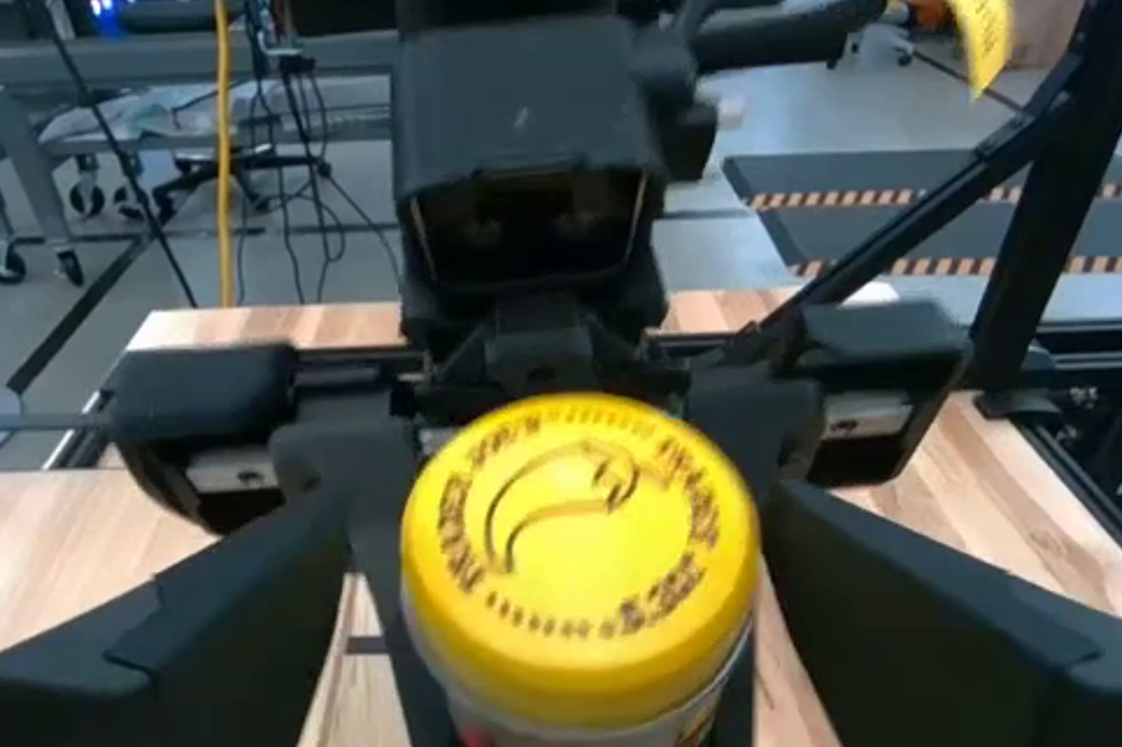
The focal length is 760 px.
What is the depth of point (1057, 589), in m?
0.463
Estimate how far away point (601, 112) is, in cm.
12.9
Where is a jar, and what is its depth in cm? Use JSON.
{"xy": [580, 541], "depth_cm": 9.9}
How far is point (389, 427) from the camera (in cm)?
15.2
